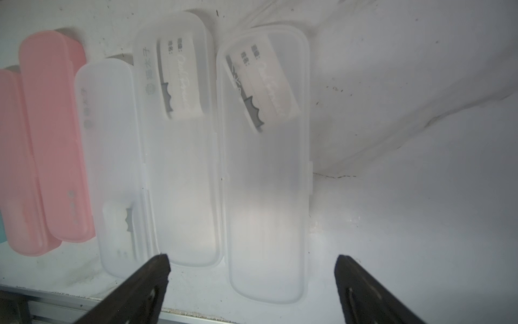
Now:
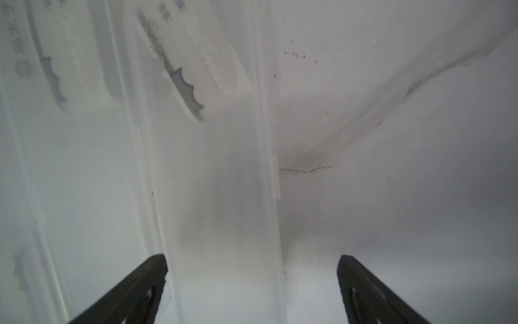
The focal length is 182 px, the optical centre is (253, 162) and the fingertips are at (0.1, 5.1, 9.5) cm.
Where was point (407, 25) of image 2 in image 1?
[430, 73]
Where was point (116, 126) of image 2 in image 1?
[202, 131]
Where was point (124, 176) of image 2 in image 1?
[203, 165]
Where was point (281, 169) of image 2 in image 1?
[314, 173]
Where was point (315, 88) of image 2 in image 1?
[348, 115]
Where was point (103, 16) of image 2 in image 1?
[204, 59]
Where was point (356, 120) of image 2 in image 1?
[379, 142]
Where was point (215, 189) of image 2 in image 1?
[265, 182]
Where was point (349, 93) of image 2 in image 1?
[376, 120]
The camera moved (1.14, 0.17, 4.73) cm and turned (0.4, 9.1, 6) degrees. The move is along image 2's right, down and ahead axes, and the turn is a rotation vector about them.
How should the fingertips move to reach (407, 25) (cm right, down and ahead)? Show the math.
Match in image 1: (430, 73)
Lens distortion: small
With the camera's turn undone = (430, 73) rotated by (-0.4, -9.1, -6) degrees = (372, 71)
Parallax in y = 71 − 25 = 46 px
Pixels from centre = 71 − 162 = -91 px
Depth = (focal length × move down − pixels from centre × move ahead) ÷ parallax = (182 × 0.17 − (-91) × 4.73) ÷ 46 = (30.94 − (-430.43)) ÷ 46 = 461.37 ÷ 46 = 10.0 cm
Right of the camera ≈ 8.6 cm
Down from the camera ≈ -7.0 cm
From the fingertips = (right, down, depth) − fingertips = (8.6, -7.0, 10.0) − (0.1, 5.1, 9.5) = (8.5, -12.1, 0.5) cm
Between the fingers? no
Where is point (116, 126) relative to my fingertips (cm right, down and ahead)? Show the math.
Match in image 1: (202, 131)
Lens distortion: small
With the camera's turn undone = (202, 131) rotated by (-0.4, -9.1, -6) degrees = (166, 138)
Parallax in x = 166 − 116 = 50 px
Pixels from centre = 166 − 253 = -87 px
Depth = (focal length × move right − pixels from centre × move ahead) ÷ parallax = (182 × 1.14 − (-87) × 4.73) ÷ 50 = (207.48 − (-411.51)) ÷ 50 = 618.99 ÷ 50 = 12.4 cm
Right of the camera ≈ -9.4 cm
Down from the camera ≈ -2.3 cm
From the fingertips = (right, down, depth) − fingertips = (-9.4, -2.3, 12.4) − (0.1, 5.1, 9.5) = (-9.5, -7.4, 2.9) cm
Between the fingers? no
